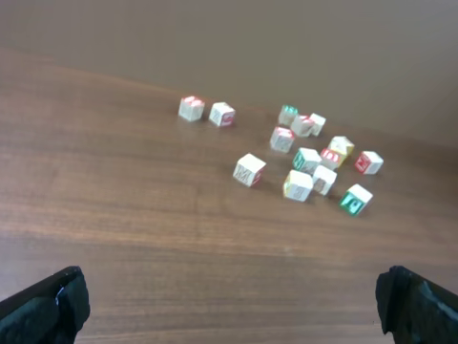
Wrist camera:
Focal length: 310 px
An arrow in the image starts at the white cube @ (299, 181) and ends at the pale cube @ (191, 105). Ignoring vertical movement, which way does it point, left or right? Left.
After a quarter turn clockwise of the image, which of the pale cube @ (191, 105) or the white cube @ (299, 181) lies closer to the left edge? The white cube.
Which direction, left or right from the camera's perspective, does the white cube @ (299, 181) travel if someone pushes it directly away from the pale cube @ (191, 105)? Right.
